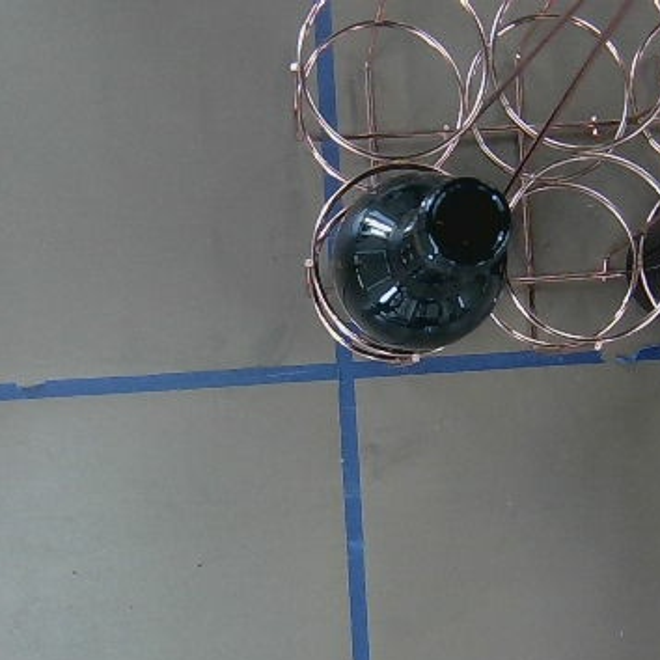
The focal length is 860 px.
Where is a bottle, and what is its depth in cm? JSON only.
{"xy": [420, 243], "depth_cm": 25.8}
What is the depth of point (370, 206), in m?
0.349
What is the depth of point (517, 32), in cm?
50.5
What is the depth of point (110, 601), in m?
0.511
